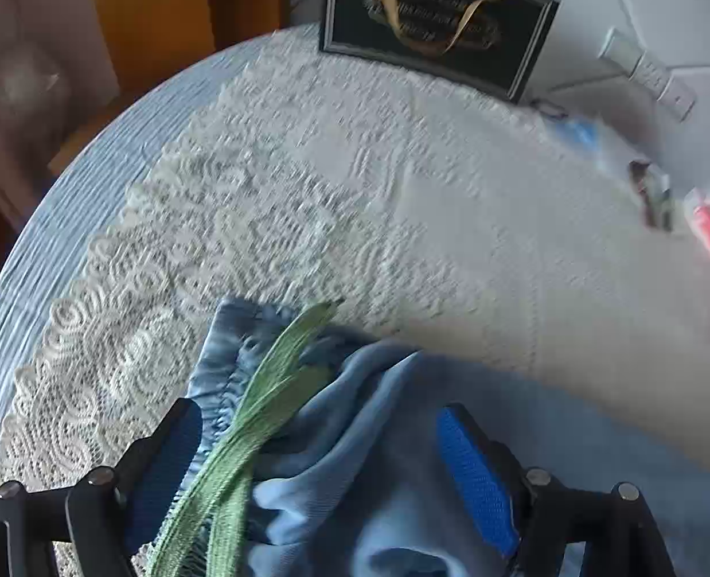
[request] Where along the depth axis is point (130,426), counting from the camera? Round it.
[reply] about 7 inches
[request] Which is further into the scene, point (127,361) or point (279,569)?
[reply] point (127,361)
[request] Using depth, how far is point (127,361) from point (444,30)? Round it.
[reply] about 19 inches
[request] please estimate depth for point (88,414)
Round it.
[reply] about 7 inches
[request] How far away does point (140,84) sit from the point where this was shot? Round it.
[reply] about 24 inches
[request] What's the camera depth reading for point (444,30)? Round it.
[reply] about 13 inches
